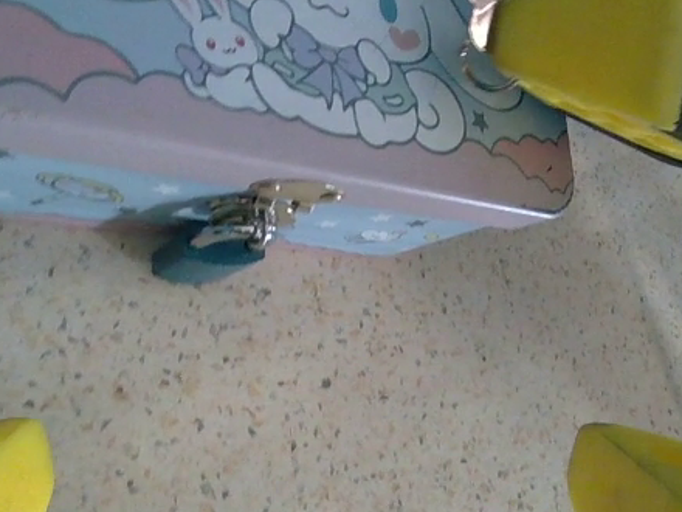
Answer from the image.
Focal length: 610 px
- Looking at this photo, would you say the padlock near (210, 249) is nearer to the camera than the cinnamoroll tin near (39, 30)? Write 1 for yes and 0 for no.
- 0
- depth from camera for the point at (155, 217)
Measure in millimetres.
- 158 millimetres, roughly.
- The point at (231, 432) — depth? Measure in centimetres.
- Around 18.0 centimetres.
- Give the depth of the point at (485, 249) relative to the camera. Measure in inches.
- Around 10.3 inches.
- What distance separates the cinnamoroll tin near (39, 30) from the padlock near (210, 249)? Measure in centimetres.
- My estimate is 7.3 centimetres.
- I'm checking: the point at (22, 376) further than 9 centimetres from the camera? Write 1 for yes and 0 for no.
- 1
